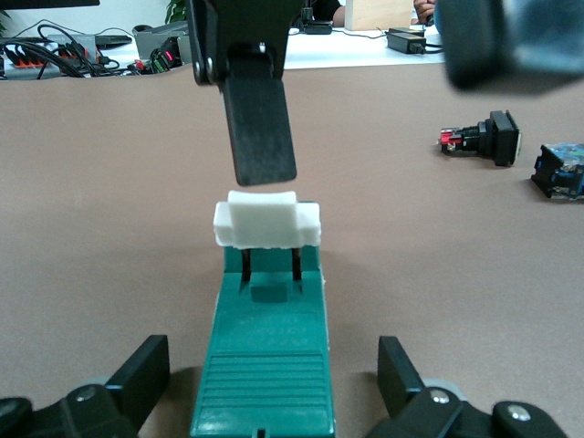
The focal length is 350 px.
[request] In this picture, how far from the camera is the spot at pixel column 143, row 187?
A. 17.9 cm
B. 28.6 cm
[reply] B
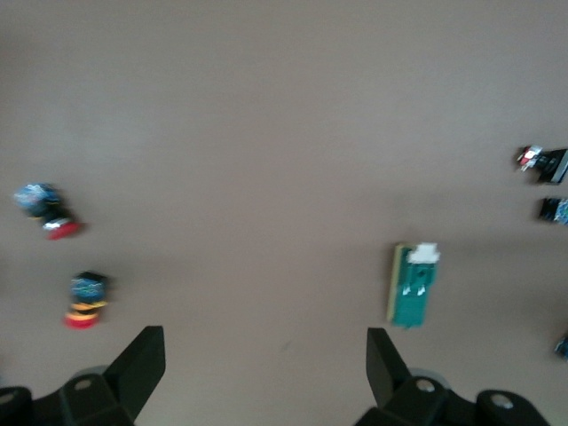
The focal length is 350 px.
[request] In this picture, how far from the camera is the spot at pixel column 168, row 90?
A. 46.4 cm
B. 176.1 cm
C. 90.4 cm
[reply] A
